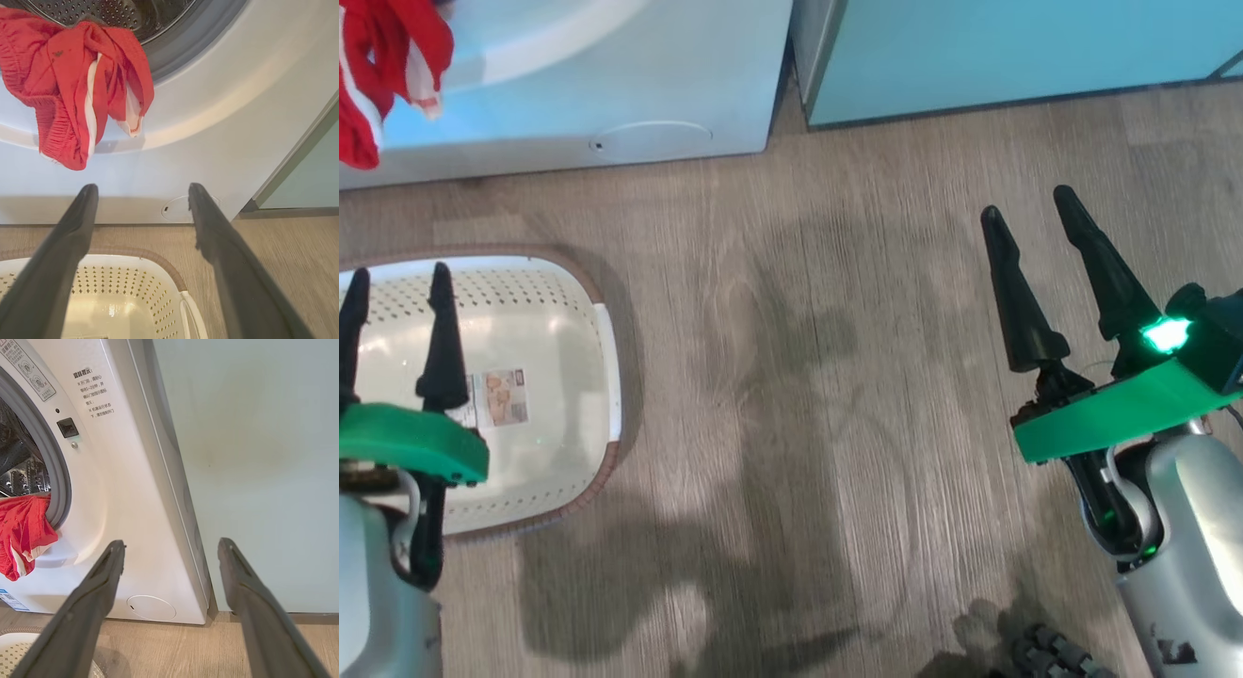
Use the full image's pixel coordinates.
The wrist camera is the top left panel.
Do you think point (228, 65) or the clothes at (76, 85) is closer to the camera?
the clothes at (76, 85)
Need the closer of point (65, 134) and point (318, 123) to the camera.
point (65, 134)
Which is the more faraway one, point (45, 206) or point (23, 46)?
point (45, 206)
